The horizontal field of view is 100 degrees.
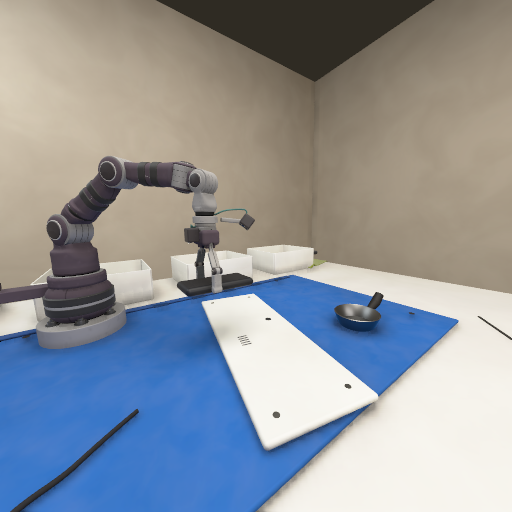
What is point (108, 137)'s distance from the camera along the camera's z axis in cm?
149.4

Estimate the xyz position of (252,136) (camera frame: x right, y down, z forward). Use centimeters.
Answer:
(-3.5, -118.9, 213.0)

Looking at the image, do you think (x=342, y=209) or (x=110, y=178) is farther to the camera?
(x=342, y=209)

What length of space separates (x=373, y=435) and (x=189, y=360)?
0.305m

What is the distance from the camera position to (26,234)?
1.326 metres

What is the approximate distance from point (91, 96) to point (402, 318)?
2.095 meters

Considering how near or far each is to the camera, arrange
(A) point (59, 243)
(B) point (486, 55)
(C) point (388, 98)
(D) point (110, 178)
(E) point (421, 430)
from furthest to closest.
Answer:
(C) point (388, 98), (B) point (486, 55), (A) point (59, 243), (D) point (110, 178), (E) point (421, 430)

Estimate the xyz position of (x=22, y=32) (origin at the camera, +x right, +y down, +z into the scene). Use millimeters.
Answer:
(-1329, -1273, 1219)

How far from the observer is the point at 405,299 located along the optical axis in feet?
2.334

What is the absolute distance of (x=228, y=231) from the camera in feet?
6.915

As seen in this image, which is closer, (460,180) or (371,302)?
(371,302)

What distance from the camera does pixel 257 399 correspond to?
299 millimetres

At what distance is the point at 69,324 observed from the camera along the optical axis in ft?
1.554

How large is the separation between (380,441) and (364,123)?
8.380 ft

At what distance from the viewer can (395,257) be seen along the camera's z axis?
6.548ft

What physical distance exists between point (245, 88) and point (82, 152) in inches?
59.42

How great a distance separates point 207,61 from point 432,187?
83.71 inches

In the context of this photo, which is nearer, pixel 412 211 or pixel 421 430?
pixel 421 430

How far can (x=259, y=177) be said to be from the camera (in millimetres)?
2235

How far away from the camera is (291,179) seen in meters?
2.485

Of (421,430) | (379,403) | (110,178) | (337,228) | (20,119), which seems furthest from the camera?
(337,228)

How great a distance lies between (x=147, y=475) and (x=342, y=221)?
2.515 m

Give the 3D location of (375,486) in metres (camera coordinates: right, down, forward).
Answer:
(0.121, 0.233, 0.216)
